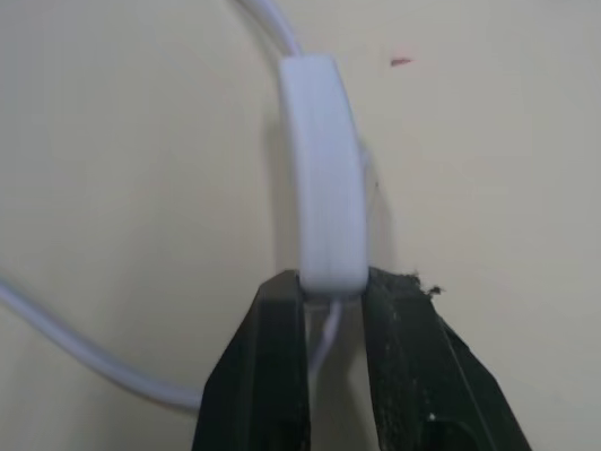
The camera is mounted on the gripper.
(1) Guess how far the switch near (x=323, y=197) is from the lens.
Solution: Roughly 90 mm.
(2) Guess how far the point at (x=292, y=304) is from the lens.
Solution: Roughly 75 mm.
(3) Guess how far the point at (x=85, y=314) is from the lens.
Solution: Roughly 110 mm.
(4) Guess how far the point at (x=329, y=331) is from the lens.
Solution: Roughly 101 mm.
